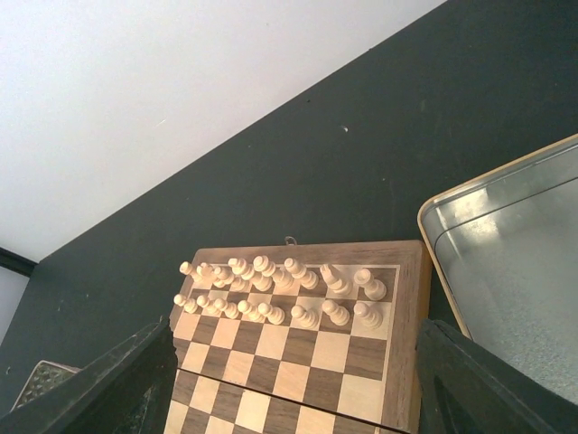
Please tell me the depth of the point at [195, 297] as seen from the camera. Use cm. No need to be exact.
Approx. 42 cm
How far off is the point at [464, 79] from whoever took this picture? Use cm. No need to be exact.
Approx. 40 cm
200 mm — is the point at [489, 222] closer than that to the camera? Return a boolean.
False
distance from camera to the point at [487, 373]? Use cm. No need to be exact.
Approx. 6 cm
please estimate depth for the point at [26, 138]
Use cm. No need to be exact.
Approx. 63 cm
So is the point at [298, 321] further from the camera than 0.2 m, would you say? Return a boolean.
True
